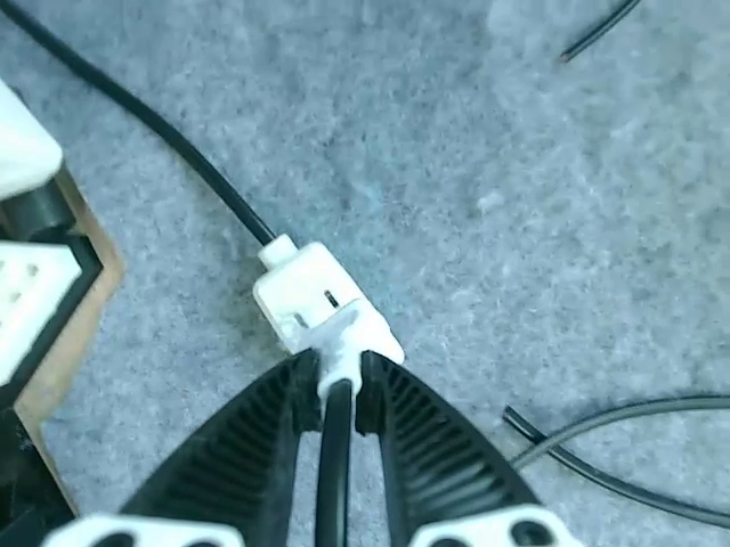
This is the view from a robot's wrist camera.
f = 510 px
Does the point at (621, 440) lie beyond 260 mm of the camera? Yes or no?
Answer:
no
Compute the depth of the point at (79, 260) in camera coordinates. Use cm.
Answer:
17 cm
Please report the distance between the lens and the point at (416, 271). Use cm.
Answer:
18 cm
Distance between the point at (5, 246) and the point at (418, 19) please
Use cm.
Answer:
15 cm
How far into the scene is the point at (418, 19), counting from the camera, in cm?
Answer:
18 cm
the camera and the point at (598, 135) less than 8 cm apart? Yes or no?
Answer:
no
